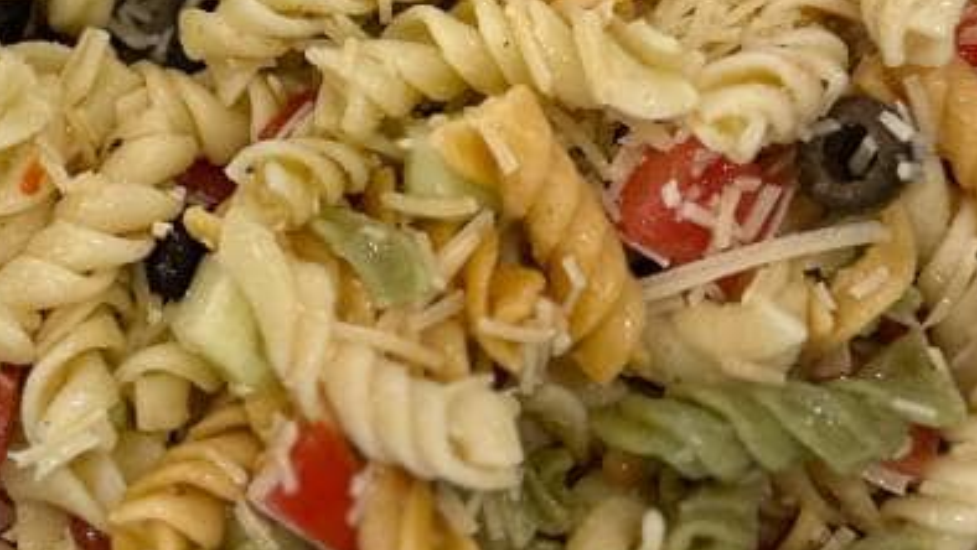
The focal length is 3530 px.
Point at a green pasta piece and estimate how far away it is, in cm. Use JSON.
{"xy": [784, 417], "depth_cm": 45.1}
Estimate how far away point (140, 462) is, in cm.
46.6
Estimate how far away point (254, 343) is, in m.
0.460
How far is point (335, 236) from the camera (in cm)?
46.0
